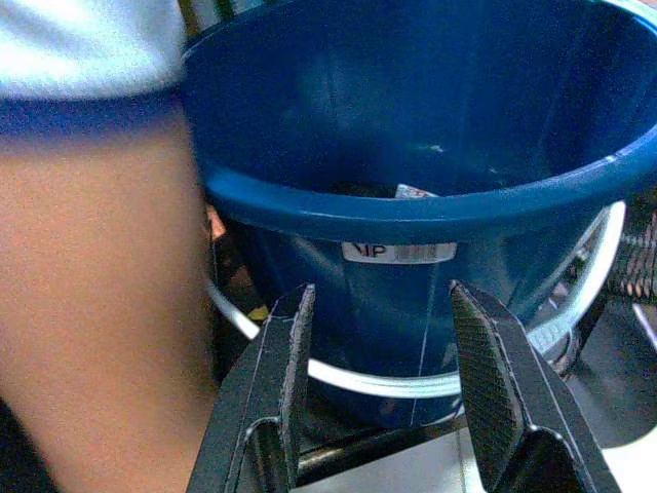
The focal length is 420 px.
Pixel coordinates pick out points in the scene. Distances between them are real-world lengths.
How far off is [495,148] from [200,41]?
0.993 ft

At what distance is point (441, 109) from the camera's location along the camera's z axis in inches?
17.87

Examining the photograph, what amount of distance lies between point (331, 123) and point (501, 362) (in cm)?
41.7

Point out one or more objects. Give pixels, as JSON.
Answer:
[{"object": "barcode sticker", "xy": [399, 251]}]

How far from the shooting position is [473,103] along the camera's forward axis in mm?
430

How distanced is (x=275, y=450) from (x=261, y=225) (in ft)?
0.402

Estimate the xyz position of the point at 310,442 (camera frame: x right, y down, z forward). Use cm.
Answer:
(-2.4, 19.9, 41.9)

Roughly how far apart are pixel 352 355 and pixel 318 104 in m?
0.275

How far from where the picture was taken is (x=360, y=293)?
22.4 centimetres

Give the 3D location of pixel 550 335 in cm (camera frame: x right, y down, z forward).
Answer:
(13.4, 5.6, 25.8)

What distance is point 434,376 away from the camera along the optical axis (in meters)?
0.270

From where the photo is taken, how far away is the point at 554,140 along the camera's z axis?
0.368 metres

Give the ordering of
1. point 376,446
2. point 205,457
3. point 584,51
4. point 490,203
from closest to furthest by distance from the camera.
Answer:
1. point 205,457
2. point 490,203
3. point 584,51
4. point 376,446

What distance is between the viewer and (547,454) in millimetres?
65

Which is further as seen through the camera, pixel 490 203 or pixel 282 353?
pixel 490 203

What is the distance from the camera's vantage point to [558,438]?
0.063 m

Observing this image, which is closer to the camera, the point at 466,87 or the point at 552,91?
the point at 552,91

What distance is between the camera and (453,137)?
0.466 m
